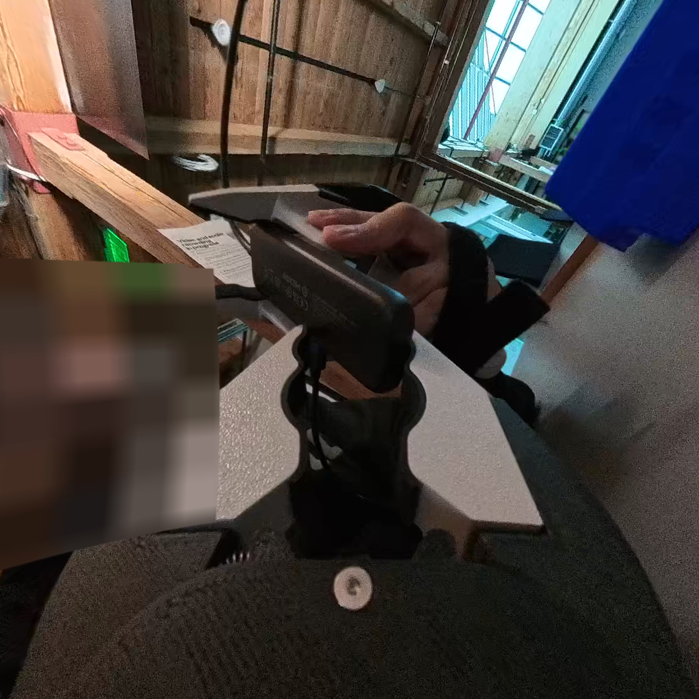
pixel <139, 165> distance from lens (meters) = 2.385
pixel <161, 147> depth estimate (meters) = 2.229
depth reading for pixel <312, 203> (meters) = 0.178
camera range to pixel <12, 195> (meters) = 1.721
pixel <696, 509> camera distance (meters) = 0.097
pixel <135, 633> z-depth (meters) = 0.044
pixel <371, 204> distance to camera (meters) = 0.197
